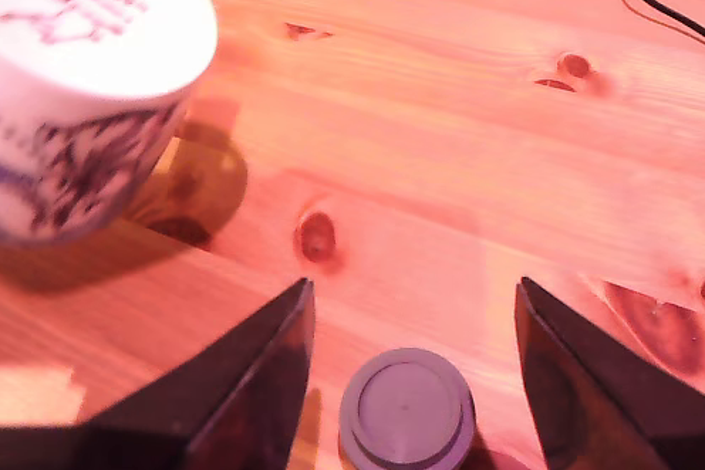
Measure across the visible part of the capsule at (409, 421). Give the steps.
Real size ≈ 3.8 cm
Endpoints: (341, 398), (472, 442)
Apparent size = √((472 − 341)² + (442 − 398)²) = 138 px
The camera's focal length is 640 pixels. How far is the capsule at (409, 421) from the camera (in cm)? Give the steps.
Distance from the camera = focal length × real size ÷ apparent size = 640 × 3.8 ÷ 138 = 17.6 cm
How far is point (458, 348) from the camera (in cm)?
22.9
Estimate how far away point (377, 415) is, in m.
0.17
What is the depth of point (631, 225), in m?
0.26
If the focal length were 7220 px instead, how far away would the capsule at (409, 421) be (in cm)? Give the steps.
Distance from the camera = focal length × real size ÷ apparent size = 7220 × 3.8 ÷ 138 = 198.8 cm
